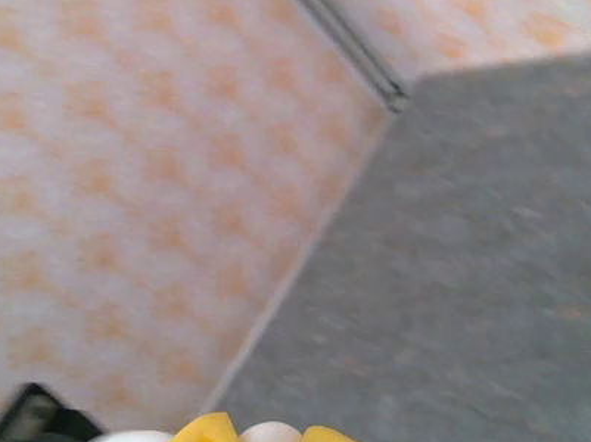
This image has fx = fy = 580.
From where this photo was taken, how far away is the spot at pixel x=485, y=93 (inches)? -> Approximately 29.5in.
what depth is the spot at pixel x=232, y=3 at
In inches, please. -> Approximately 31.4in.
Is the spot at pixel x=49, y=423 set back farther from the camera than the spot at pixel x=544, y=137? True or false? -> False.
What depth would a depth sensor at the camera report for the spot at pixel x=376, y=318 (inches)? -> Approximately 25.1in.
need distance the spot at pixel x=544, y=137 to the spot at pixel x=376, y=318
In inches, please. -> Approximately 10.5in.
What is the depth value of the spot at pixel x=317, y=83 (inches)? -> Approximately 34.9in.
For this image, is the spot at pixel x=58, y=258 less than 54in away from the camera? True or false? -> True.
